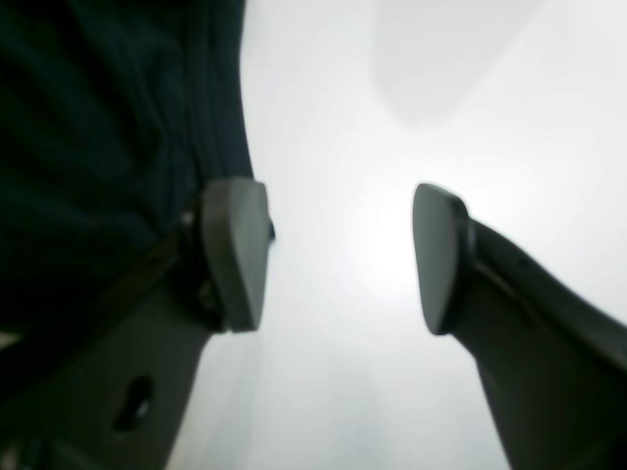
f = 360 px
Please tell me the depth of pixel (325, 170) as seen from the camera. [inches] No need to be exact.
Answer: Somewhere near 8 inches.
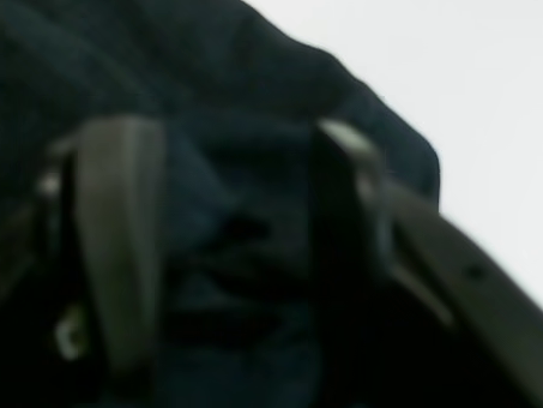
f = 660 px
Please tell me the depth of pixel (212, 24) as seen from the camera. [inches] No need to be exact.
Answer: Somewhere near 6 inches.
